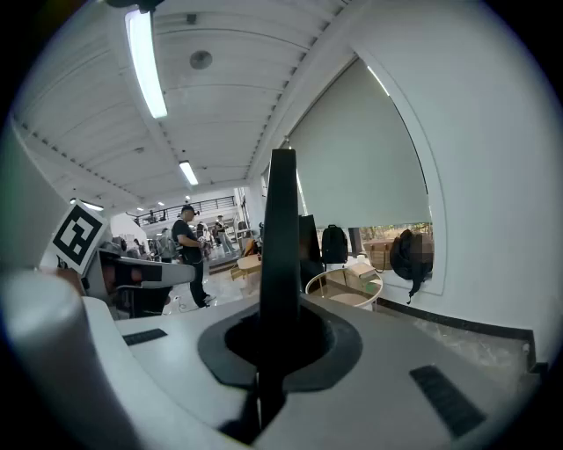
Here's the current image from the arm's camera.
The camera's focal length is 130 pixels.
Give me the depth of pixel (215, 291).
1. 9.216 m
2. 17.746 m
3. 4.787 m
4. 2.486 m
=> 4. 2.486 m
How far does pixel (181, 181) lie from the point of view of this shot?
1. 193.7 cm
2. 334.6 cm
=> 2. 334.6 cm
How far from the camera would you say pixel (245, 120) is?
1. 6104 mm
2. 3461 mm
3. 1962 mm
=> 3. 1962 mm
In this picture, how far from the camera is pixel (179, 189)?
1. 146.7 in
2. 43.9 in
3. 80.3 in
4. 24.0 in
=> 1. 146.7 in
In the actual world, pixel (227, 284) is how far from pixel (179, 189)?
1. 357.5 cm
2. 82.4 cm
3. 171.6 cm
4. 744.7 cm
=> 1. 357.5 cm
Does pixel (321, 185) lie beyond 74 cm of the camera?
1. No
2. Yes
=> 2. Yes
